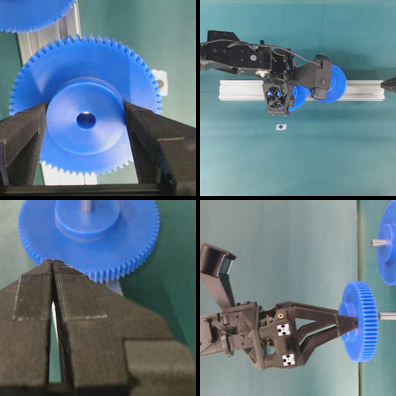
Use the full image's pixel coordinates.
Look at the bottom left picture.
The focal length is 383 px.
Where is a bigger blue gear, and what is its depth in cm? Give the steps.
Location: (89, 224)
Endpoints: (24, 203), (155, 241)
Span in the image = √((155 − 24)² + (241 − 203)²) = 136 px
Physical span ≈ 11.8 cm
Depth = focal length × physical span / span in the image = 383 × 11.8 / 136 = 33.2 cm
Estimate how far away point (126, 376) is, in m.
0.076
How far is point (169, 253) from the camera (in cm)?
35.1
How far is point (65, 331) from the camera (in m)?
0.093
